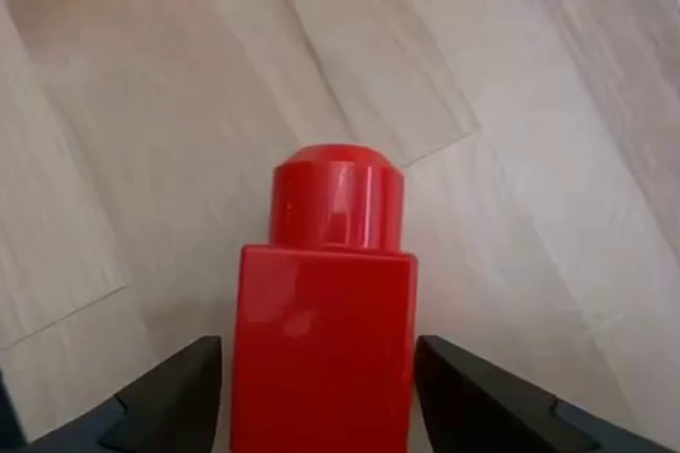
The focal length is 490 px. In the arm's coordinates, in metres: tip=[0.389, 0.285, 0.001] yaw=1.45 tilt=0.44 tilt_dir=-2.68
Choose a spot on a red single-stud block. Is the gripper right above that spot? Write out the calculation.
Red single-stud block: at (325, 336)
Where the gripper would land: (320, 352)
Gap right in the picture ≈ 0.006 m
Gap up in the picture ≈ 0.008 m
Picture right, in the arm's axes = (cos(yaw), sin(yaw)) = (cos(1.45), sin(1.45)) = (0.121, 0.993)
Picture up, in the arm's axes = (-sin(yaw), cos(yaw)) = (-0.993, 0.121)
Move = gap right * picture right + gap up * picture up = 0.006 * (0.121, 0.993) + 0.008 * (-0.993, 0.121) = (-0.007, 0.007) m
New position = tip + move = (0.389, 0.285) + (-0.007, 0.007) = (0.382, 0.292) m
Length of the move = sqrt((-0.007)^2 + 0.007^2) = 0.010 m
Lined up (within 0.02 m)? 0.010 < 0.02, so yes
